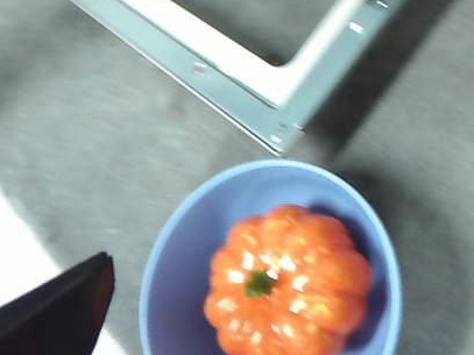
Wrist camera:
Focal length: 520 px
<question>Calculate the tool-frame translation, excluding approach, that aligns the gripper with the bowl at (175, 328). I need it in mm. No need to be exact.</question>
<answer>70 left, 121 down</answer>
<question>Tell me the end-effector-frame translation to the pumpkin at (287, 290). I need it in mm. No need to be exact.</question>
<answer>10 left, 79 down, 97 forward</answer>
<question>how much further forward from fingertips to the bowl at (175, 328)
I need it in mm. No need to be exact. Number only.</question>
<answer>120</answer>
